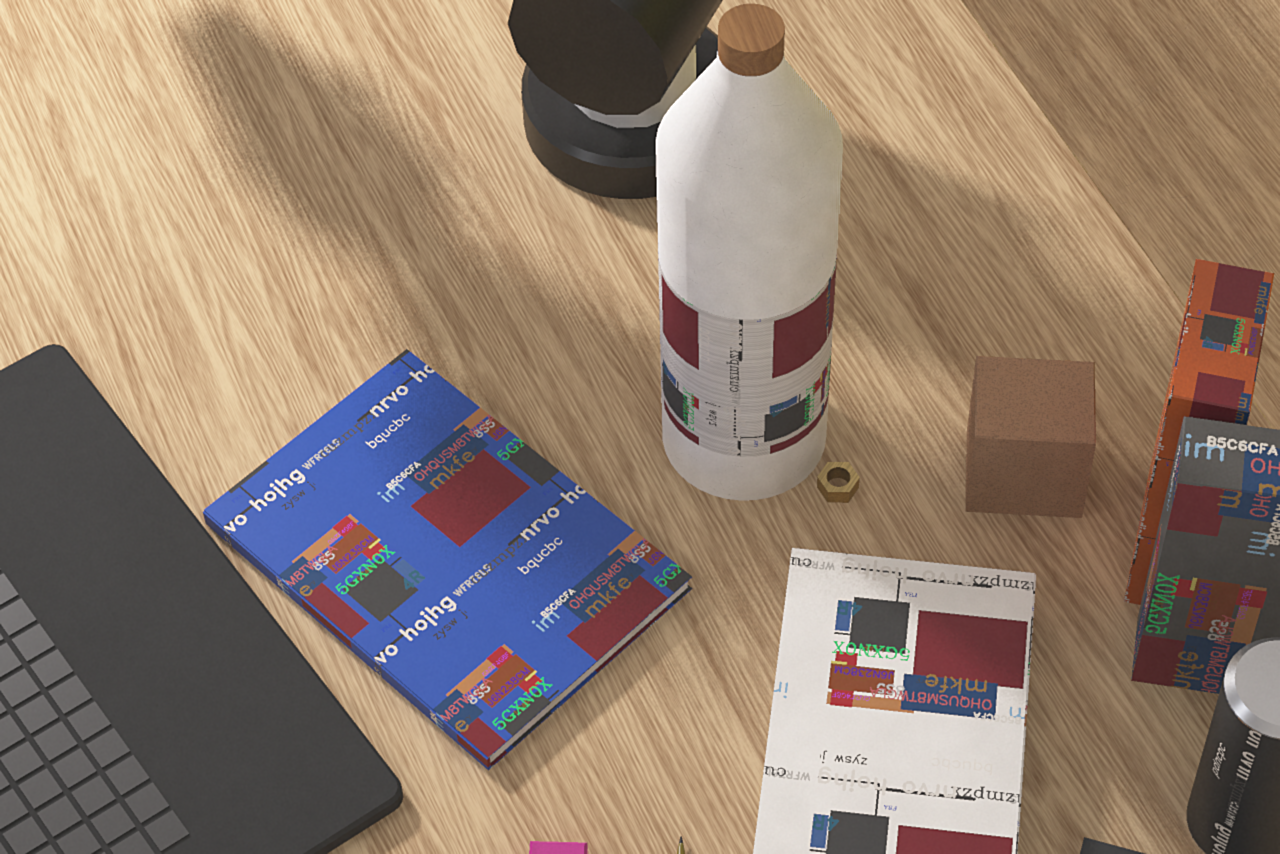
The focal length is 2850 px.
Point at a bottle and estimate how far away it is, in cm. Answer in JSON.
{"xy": [747, 266], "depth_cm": 134.4}
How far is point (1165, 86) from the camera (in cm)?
258.6
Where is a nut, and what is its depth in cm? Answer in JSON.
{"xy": [841, 473], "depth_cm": 150.6}
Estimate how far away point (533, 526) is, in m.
1.481
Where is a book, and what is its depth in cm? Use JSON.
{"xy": [448, 556], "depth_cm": 147.1}
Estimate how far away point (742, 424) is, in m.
1.447
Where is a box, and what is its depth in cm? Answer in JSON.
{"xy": [1030, 436], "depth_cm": 144.0}
